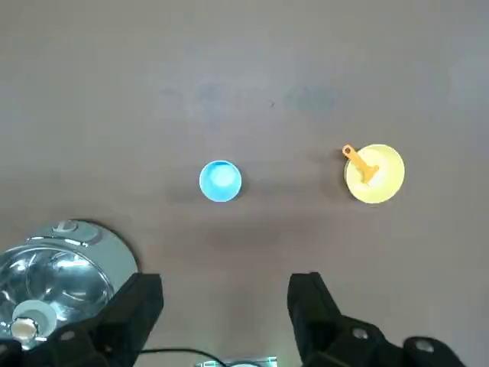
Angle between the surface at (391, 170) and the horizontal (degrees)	67
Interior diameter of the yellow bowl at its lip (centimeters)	11
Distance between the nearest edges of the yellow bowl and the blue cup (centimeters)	20
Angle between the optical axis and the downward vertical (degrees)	10
